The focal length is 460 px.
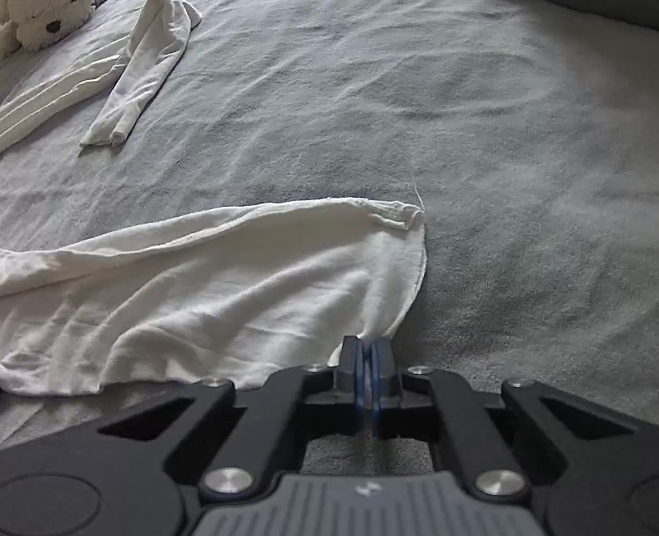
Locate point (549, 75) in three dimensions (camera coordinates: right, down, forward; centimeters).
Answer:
(13.2, -11.6, 24.0)

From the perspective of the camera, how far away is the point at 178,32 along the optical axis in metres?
0.35

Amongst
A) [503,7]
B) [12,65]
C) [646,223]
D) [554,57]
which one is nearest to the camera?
[646,223]

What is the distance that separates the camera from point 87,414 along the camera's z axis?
0.18 meters

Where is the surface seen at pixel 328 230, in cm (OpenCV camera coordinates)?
(0.0, -1.6, 20.0)

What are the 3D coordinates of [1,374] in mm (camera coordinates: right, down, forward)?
(-176, 60, 198)

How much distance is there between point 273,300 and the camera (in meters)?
0.19

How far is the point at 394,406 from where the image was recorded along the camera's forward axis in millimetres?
92

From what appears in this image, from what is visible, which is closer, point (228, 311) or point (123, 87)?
point (228, 311)

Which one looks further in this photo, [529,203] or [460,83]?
[460,83]

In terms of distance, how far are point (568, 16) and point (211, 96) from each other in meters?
0.27

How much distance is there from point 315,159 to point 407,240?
75mm

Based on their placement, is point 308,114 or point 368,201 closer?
point 368,201

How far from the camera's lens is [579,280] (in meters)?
0.17

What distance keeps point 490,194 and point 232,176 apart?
0.434ft

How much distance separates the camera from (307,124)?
0.830 feet

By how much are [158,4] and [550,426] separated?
43.6cm

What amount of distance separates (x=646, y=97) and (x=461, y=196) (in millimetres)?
147

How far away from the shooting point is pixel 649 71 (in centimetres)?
22.7

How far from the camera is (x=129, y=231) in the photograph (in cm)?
22.8

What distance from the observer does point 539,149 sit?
210 millimetres

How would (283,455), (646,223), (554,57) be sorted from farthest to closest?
(554,57) > (646,223) > (283,455)

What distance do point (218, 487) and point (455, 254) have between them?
0.15m
